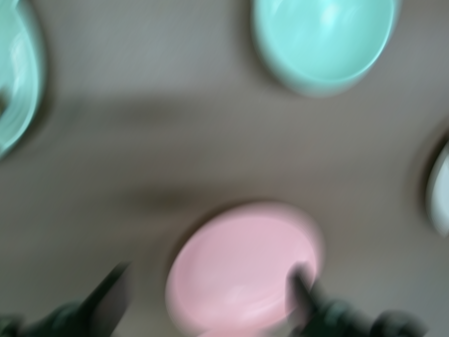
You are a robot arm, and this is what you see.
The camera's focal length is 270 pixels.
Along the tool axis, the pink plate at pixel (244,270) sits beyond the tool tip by 19.1 cm.
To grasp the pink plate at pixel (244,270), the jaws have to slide right.
